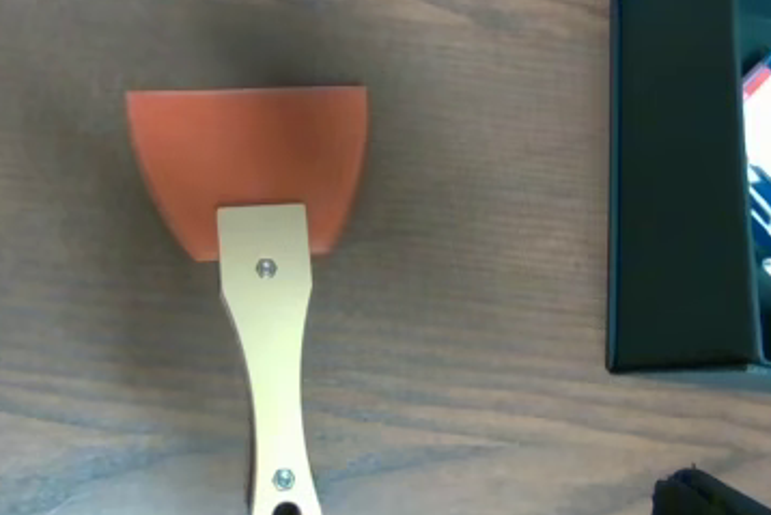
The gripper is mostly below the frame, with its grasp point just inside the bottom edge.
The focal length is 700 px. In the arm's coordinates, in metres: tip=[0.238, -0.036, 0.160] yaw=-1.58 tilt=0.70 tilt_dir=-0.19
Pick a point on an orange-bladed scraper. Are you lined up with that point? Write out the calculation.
Orange-bladed scraper: pixel (248, 154)
Spot straight below the gripper: (242, 452)
Error right in the picture ≈ -0.002 m
Error up in the picture ≈ 0.113 m
Picture right, in the arm's axes = (cos(yaw), sin(yaw)) = (cos(-1.58), sin(-1.58)) = (-0.009, -1.000)
Picture up, in the arm's axes = (-sin(yaw), cos(yaw)) = (1.000, -0.009)
Move = error right × picture right + error up × picture up = -0.002 × (-0.009, -1.000) + 0.113 × (1.000, -0.009) = (0.113, 0.001) m
New position = tip + move = (0.238, -0.036) + (0.113, 0.001) = (0.351, -0.035) m
Length of the move = √(0.113² + 0.001²) = 0.113 m
Lined up (within 0.02 m)? 0.113 ≥ 0.02, so no
